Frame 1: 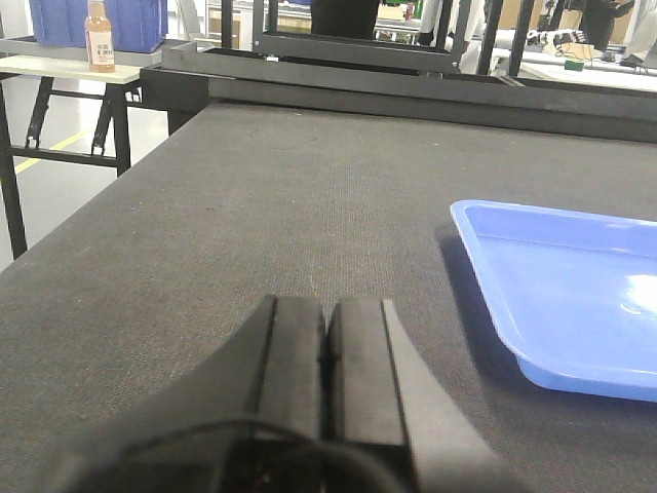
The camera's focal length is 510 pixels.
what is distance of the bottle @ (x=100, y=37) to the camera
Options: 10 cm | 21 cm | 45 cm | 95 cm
95 cm
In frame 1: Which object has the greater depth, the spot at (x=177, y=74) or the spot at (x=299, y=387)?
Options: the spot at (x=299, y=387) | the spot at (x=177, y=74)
the spot at (x=177, y=74)
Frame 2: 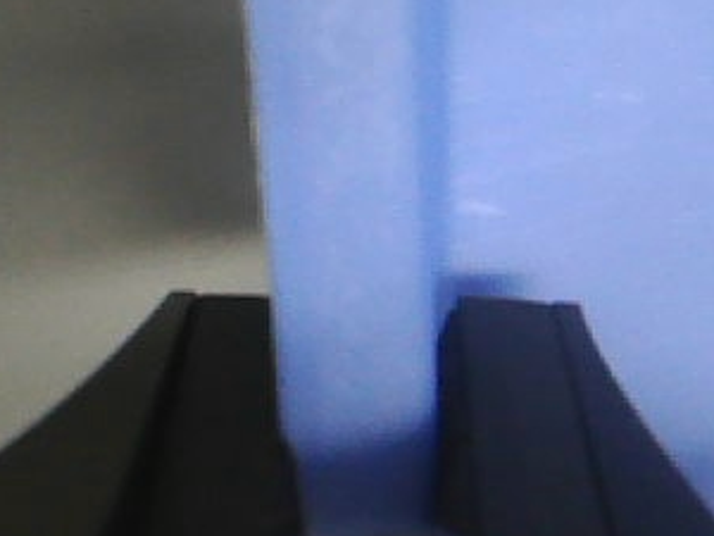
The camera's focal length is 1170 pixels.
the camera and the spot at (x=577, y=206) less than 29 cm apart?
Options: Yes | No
Yes
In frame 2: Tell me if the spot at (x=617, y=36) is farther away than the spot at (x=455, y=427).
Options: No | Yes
Yes
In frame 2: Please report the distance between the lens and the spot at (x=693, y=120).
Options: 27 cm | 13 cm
13 cm
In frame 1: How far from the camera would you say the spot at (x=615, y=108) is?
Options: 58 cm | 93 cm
93 cm
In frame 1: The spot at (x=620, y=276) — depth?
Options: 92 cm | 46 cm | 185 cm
46 cm
